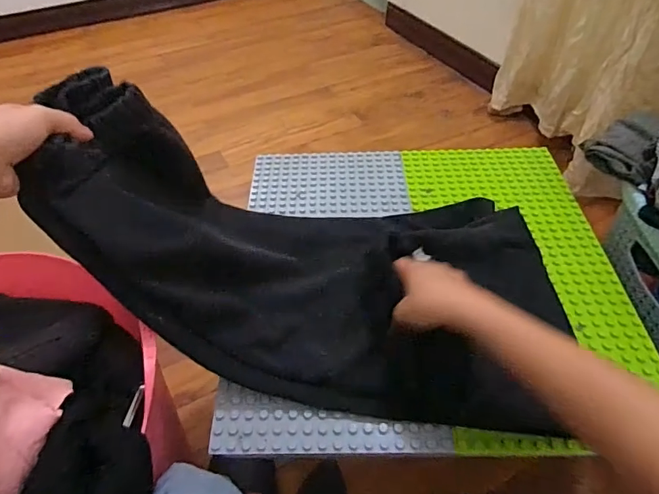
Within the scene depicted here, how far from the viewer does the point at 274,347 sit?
20.28 inches

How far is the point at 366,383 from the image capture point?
51.0 centimetres

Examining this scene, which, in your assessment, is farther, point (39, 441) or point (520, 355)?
point (39, 441)

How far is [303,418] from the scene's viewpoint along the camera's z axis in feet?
1.62

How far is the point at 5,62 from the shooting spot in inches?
68.31

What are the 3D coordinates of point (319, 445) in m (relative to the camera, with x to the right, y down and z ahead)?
(-0.010, 0.209, 0.478)

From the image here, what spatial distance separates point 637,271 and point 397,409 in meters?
0.41

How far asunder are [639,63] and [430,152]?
540 mm

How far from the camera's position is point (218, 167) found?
1.27 metres

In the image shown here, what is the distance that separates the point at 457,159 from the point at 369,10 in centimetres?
142.1

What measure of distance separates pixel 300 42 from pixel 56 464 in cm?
176.5

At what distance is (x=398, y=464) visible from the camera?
0.74m

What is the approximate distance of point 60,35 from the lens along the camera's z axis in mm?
1836

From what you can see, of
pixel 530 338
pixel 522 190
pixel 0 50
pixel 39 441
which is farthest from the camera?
pixel 0 50

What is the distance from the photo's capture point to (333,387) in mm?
507

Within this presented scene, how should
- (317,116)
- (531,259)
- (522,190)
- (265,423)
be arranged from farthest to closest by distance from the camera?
(317,116) → (522,190) → (531,259) → (265,423)

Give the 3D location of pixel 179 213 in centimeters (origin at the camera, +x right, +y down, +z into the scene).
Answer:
(-16.4, -3.7, 49.5)

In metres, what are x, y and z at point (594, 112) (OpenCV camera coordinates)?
(0.594, -0.303, 1.034)

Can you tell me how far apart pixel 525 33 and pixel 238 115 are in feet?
2.74

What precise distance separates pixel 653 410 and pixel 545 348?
7.4 cm

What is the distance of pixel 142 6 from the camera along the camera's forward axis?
6.455ft

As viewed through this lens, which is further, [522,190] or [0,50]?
[0,50]

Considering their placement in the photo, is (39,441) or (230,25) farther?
(230,25)
